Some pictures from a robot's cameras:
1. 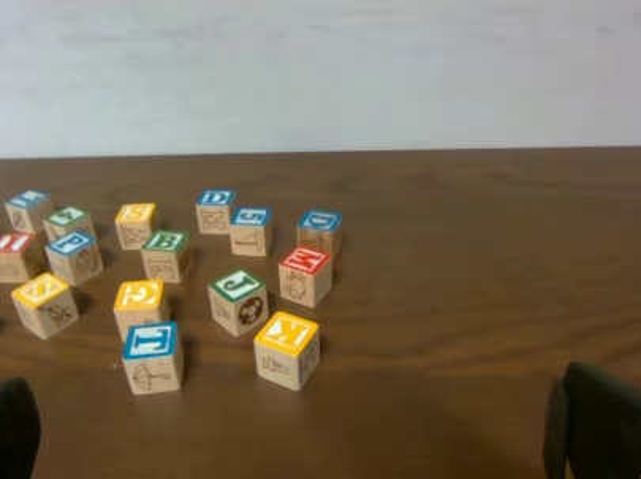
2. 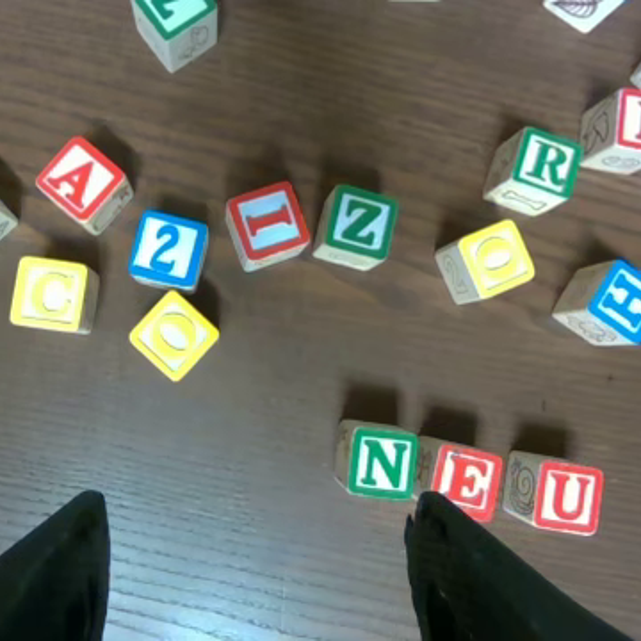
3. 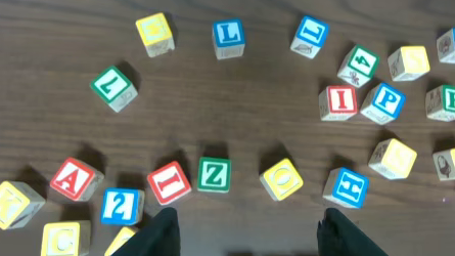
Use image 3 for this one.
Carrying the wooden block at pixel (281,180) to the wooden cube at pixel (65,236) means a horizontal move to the left in the frame.
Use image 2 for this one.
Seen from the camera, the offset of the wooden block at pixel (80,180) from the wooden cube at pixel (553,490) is 212mm left, 139mm up and 6mm back.
